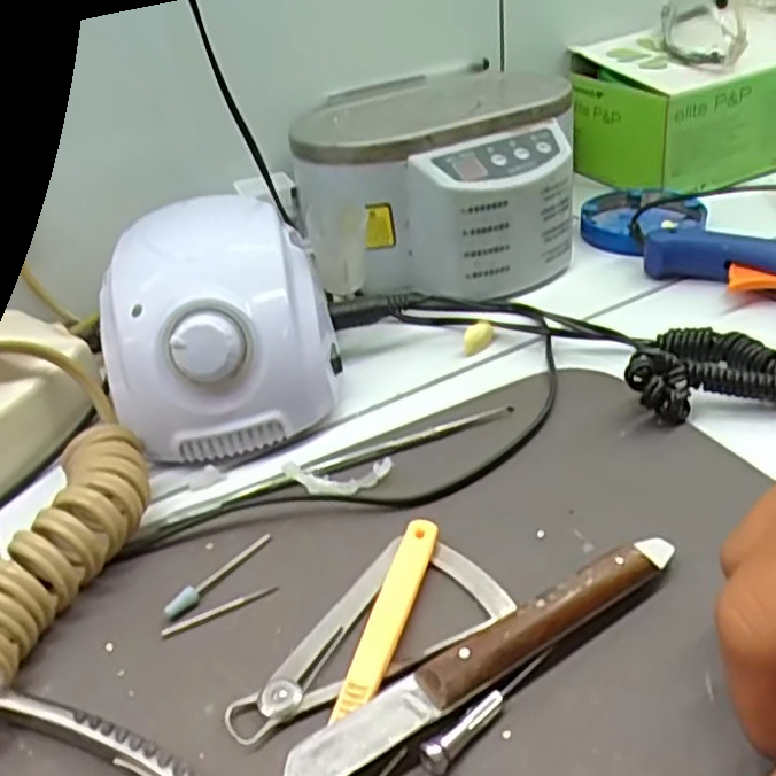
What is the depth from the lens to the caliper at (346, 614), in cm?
25.4
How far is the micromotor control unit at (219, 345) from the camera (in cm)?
38.2
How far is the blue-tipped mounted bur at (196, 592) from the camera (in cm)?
28.9
